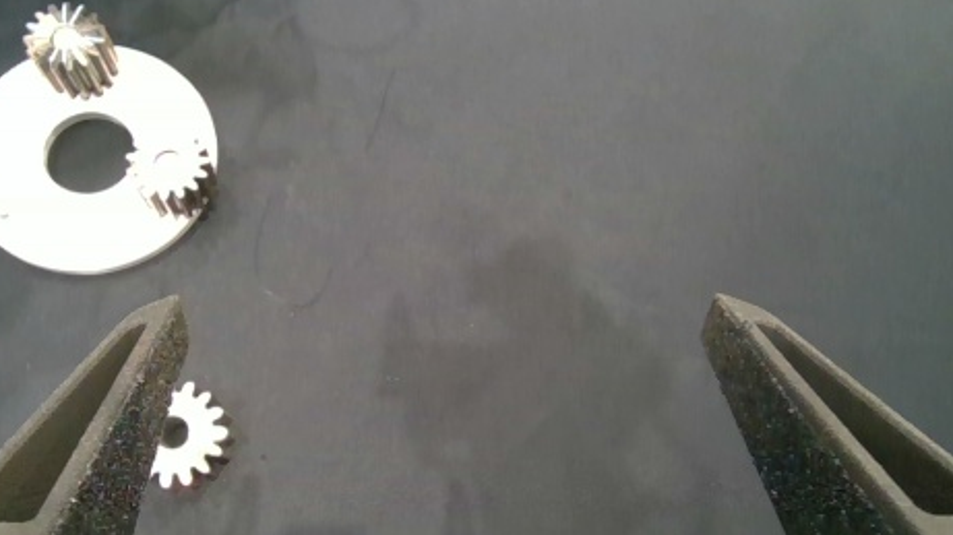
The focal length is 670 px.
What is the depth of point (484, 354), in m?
0.37
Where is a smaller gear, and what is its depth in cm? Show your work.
Location: (174, 172)
Edge pixels: (140, 187), (215, 175)
Span in the image = √((215 − 140)² + (187 − 175)²) = 76 px
Physical span ≈ 3.9 cm
Depth = focal length × physical span / span in the image = 670 × 3.9 / 76 = 34.4 cm
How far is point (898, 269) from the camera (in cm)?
40.1
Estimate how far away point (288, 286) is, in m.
0.37
